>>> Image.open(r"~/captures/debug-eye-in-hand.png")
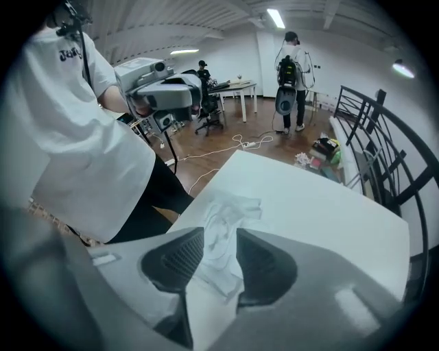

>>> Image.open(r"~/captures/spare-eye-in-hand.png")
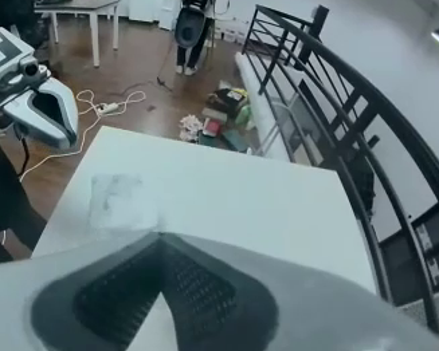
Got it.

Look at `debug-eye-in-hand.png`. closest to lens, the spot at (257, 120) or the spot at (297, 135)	the spot at (297, 135)
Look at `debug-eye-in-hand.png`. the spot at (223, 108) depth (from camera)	3.42m
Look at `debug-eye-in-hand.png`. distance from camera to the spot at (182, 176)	1.57m
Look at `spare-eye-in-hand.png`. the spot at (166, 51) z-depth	2.84m
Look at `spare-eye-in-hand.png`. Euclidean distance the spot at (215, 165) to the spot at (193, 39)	2.00m
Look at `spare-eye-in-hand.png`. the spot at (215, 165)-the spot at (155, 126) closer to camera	the spot at (215, 165)
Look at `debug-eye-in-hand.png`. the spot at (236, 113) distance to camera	2.77m
